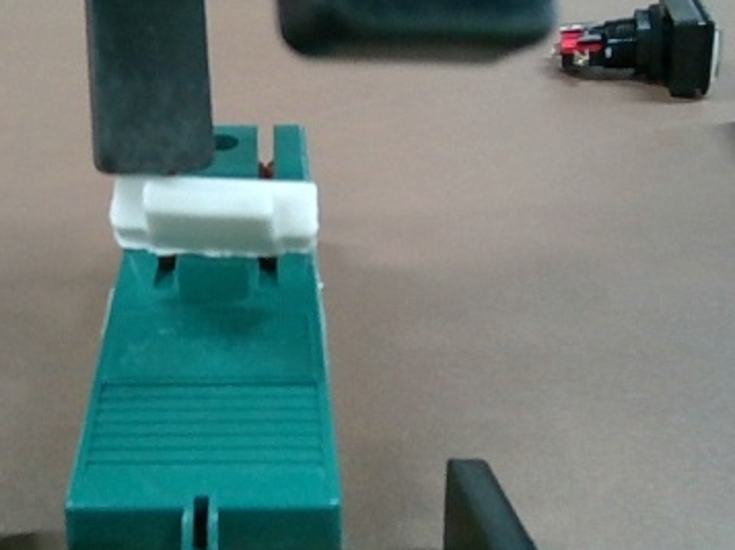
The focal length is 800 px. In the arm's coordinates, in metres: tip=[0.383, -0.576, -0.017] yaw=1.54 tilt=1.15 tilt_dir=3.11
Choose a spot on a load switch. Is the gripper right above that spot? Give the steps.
Load switch: at (206, 413)
Going straight down, the gripper lands at: (213, 506)
Error right in the picture ≈ 0.001 m
Error up in the picture ≈ -0.012 m, after correcting for the viewing angle (in raw pixels, the point is above the landing spot)
Picture right, in the arm's axes = (cos(yaw), sin(yaw)) = (cos(1.54), sin(1.54)) = (0.031, 1.000)
Picture up, in the arm's axes = (-sin(yaw), cos(yaw)) = (-1.000, 0.031)
Move = error right × picture right + error up × picture up = 0.001 × (0.031, 1.000) + (-0.012) × (-1.000, 0.031) = (0.012, 0.001) m
New position = tip + move = (0.383, -0.576) + (0.012, 0.001) = (0.395, -0.575) m
Length of the move = √(0.012² + 0.001²) = 0.012 m
Lined up (within 0.02 m)? 0.012 < 0.02, so yes
